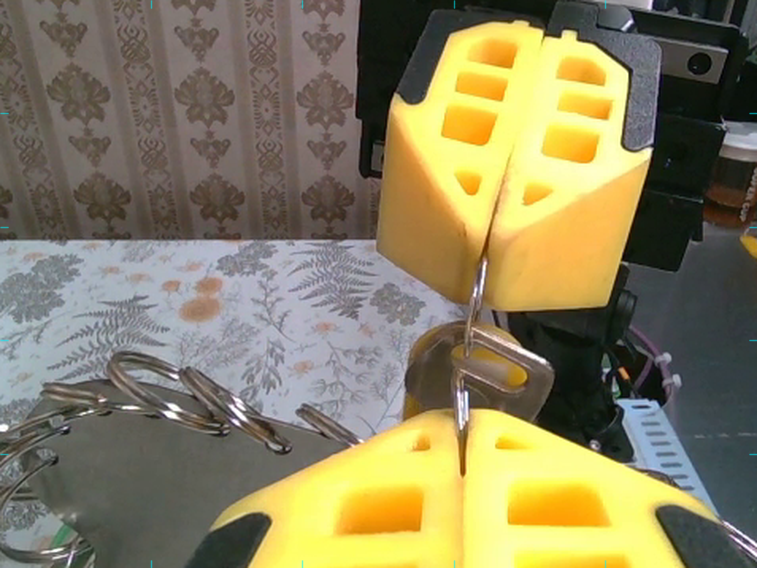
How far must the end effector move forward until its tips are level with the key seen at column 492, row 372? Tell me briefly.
Around 1.9 cm forward.

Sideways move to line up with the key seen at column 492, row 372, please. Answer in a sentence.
That's 0.6 cm to the right.

